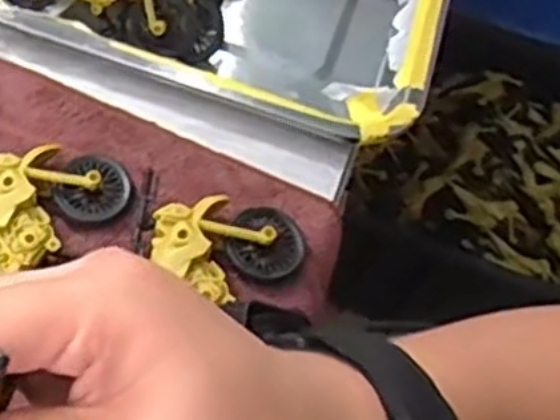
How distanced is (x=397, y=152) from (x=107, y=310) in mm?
1084

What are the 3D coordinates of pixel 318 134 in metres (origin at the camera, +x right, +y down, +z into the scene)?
(0.019, -0.039, 0.476)

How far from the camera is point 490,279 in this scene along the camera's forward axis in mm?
1158

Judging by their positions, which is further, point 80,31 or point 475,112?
point 475,112

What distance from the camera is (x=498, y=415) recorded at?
1.017ft

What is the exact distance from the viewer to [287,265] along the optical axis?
1.385 ft

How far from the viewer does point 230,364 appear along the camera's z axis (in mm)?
233

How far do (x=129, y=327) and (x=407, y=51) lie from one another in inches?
13.27

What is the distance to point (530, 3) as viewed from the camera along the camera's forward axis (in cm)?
132.6

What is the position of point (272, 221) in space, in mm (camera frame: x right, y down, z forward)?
(-4, 5, 438)

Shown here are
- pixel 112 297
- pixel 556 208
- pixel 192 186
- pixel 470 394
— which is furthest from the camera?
pixel 556 208

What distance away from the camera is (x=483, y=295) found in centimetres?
115.3

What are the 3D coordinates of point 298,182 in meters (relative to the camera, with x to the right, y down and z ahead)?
(0.009, -0.014, 0.475)

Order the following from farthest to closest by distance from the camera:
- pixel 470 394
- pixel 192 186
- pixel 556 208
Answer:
pixel 556 208
pixel 192 186
pixel 470 394

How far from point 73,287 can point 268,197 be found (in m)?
0.248

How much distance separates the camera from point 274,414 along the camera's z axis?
237 millimetres

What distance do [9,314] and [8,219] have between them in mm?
201

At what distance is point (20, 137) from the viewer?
44.4cm

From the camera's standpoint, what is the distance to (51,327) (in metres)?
0.212

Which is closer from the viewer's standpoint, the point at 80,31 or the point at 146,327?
the point at 146,327

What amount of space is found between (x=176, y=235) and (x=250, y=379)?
0.601ft

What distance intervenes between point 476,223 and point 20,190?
34.97 inches
